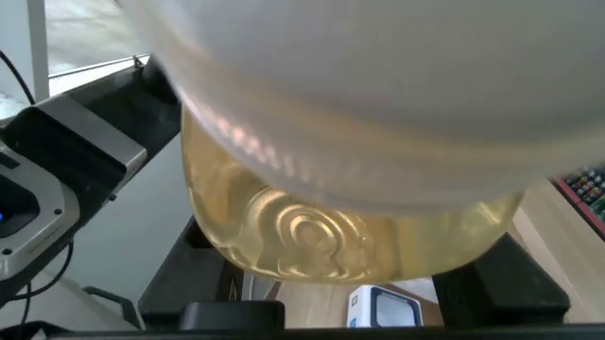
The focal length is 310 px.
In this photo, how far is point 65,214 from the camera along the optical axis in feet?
1.348

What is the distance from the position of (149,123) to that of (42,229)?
25.6 centimetres

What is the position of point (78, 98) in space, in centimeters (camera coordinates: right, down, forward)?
(-35.4, -11.3, 49.1)

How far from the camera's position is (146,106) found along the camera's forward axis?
0.595 m

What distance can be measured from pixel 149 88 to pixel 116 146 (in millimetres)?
187

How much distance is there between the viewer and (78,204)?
0.437m

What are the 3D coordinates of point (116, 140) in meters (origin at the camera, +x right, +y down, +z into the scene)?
(-0.292, -0.046, 0.489)

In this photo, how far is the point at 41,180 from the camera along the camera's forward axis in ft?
1.342

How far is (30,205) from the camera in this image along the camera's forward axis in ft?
1.273

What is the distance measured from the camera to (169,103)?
24.74 inches

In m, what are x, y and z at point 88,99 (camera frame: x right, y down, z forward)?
(-0.348, -0.115, 0.504)

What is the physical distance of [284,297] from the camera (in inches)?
19.71

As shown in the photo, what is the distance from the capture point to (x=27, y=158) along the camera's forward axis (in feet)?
1.368

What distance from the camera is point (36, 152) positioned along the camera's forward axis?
42.4 centimetres
